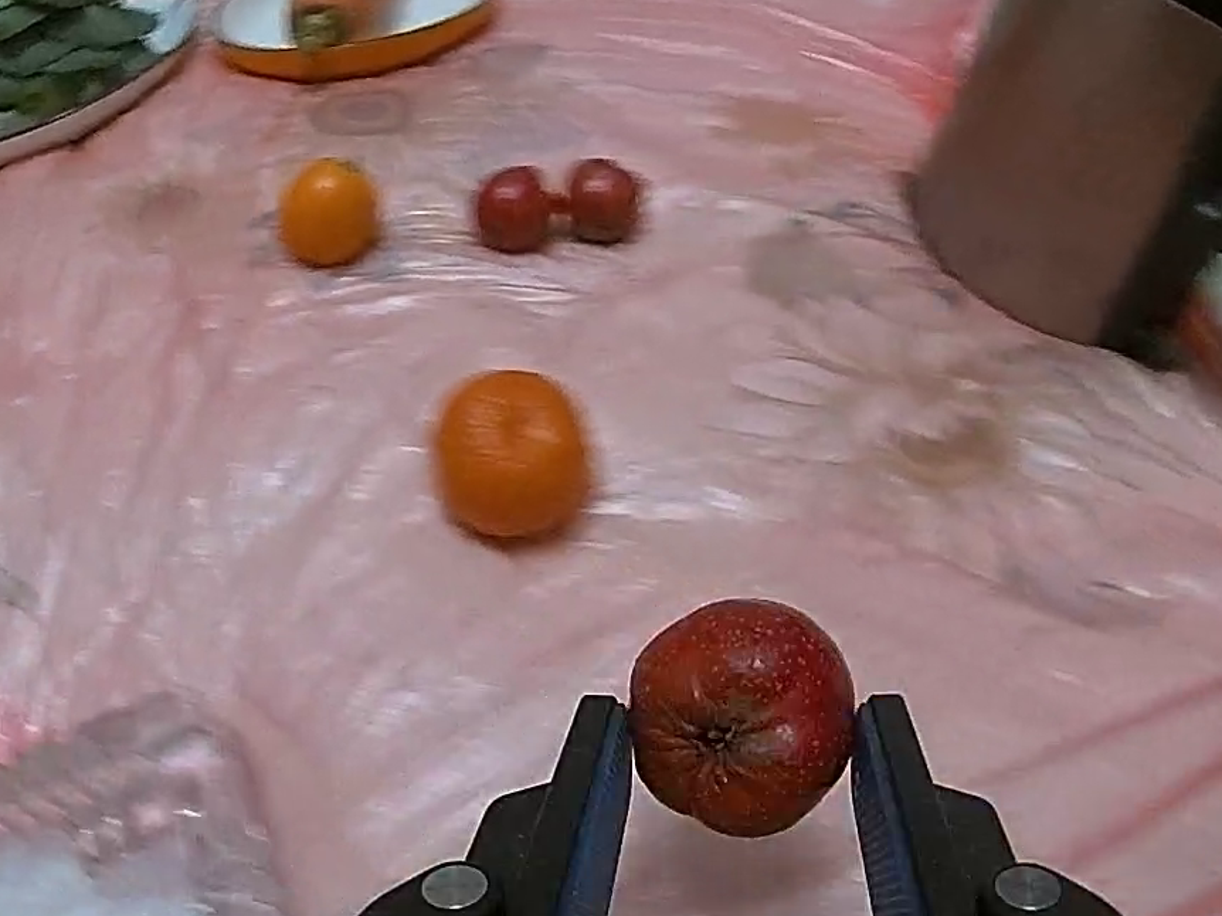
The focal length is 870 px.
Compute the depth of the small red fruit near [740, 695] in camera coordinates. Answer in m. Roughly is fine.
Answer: 0.11
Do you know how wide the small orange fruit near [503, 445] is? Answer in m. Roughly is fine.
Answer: 0.04
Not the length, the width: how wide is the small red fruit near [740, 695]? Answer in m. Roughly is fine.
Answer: 0.03
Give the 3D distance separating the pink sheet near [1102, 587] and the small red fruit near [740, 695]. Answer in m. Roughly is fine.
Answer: 0.18
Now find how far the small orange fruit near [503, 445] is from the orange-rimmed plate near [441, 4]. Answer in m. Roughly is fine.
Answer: 0.36
